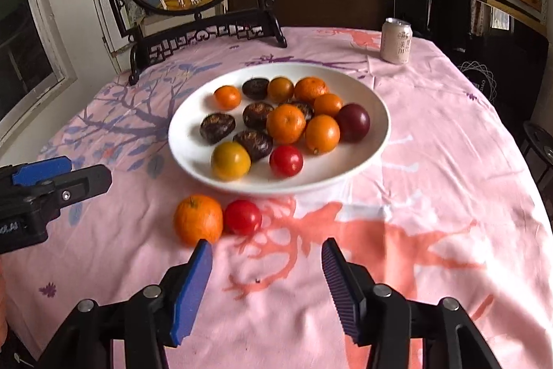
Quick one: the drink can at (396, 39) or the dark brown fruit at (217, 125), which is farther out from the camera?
The drink can is more distant.
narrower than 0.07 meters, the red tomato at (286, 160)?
yes
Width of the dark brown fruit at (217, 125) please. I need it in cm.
Probably around 4.1 centimeters.
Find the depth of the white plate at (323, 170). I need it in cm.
Looks like 23.3 centimeters.
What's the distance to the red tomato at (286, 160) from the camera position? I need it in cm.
The camera is 21.5 centimeters from the red tomato at (286, 160).
